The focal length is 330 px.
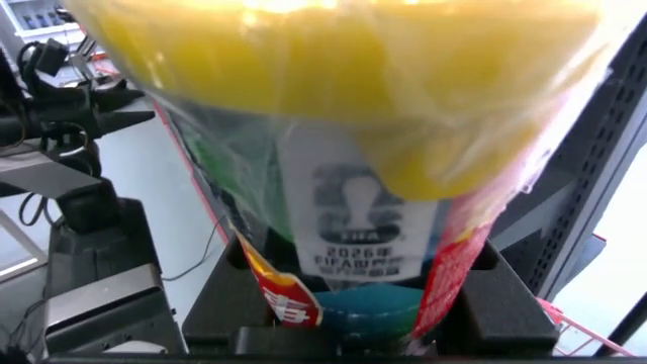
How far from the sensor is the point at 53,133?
46.4 centimetres

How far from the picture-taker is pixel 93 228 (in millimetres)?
535

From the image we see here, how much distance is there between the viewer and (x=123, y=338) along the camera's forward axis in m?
0.429

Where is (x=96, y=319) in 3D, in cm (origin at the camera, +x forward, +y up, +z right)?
(43.3, -18.2, -30.6)

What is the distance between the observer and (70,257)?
0.506 m

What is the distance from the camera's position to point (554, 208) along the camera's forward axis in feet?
1.641

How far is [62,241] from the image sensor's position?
20.73 inches

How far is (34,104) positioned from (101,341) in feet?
1.085

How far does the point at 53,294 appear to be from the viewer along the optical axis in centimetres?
45.5

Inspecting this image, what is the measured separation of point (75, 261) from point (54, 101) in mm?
240

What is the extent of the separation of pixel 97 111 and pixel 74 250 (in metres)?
0.224

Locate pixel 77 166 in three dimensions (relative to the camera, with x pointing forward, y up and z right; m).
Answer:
(0.497, 0.025, -0.380)

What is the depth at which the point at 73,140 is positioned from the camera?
483 millimetres

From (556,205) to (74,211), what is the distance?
74.4 cm
